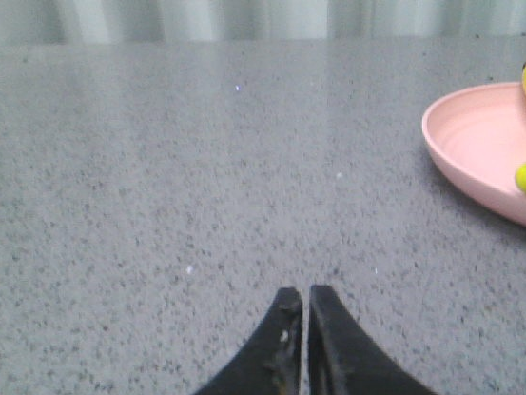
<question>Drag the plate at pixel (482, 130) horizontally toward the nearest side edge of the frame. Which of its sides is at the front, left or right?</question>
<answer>right</answer>
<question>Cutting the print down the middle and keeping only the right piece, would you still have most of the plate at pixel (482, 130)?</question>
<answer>yes</answer>
